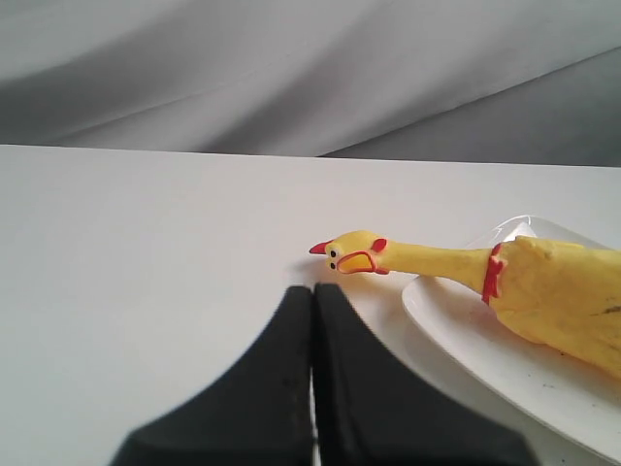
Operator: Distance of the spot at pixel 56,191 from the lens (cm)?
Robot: 50.7 centimetres.
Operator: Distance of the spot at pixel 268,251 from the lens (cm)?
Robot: 44.2 centimetres.
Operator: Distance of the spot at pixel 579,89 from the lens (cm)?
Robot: 73.9 centimetres.
